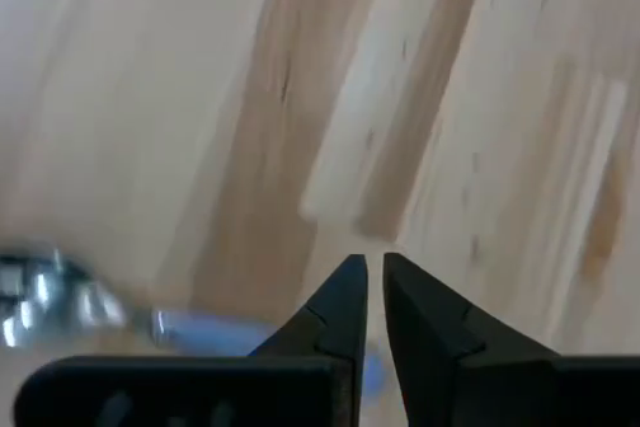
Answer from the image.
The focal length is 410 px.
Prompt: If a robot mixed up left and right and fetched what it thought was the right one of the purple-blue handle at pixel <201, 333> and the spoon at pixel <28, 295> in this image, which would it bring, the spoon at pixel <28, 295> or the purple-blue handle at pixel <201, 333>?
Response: The spoon.

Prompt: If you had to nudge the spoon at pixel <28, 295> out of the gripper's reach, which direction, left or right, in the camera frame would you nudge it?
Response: Left.

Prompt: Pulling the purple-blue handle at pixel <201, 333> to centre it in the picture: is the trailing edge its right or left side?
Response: Left.

